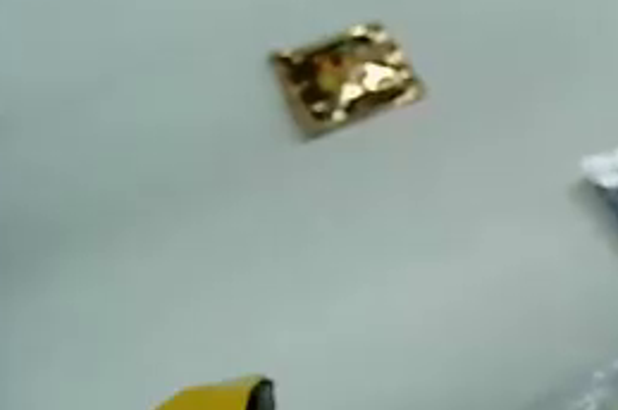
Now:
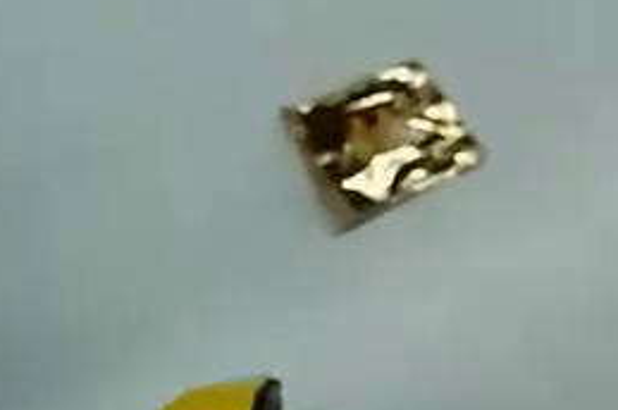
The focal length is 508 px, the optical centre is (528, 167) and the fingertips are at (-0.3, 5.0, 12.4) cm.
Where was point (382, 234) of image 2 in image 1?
[339, 145]
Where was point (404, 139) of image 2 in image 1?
[361, 77]
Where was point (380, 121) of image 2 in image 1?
[343, 63]
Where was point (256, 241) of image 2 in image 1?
[238, 147]
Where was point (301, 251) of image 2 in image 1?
[272, 157]
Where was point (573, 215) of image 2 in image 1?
[493, 139]
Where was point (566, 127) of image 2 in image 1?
[496, 76]
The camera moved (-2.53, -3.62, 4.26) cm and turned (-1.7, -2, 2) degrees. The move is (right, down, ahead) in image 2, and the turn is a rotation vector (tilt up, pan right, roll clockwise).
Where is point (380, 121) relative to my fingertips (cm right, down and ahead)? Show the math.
In image 1: (343, 63)
Lens distortion: too large to triangulate
Estimated depth ≈ 19.1 cm
Right of the camera ≈ -5.8 cm
Down from the camera ≈ -1.8 cm
Offset = (right, down, depth) - fingertips = (-5.8, -1.8, 19.1) - (-0.3, 5.0, 12.4) = (-5.5, -6.8, 6.7) cm
Is that point where the fingertips would close? no
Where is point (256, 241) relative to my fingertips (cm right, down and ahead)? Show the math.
In image 1: (238, 147)
Lens distortion: too large to triangulate
Estimated depth ≈ 15.3 cm
Right of the camera ≈ -9.3 cm
Down from the camera ≈ 2.5 cm
Offset = (right, down, depth) - fingertips = (-9.3, 2.5, 15.3) - (-0.3, 5.0, 12.4) = (-9.0, -2.5, 2.9) cm
Is that point where the fingertips would close? no
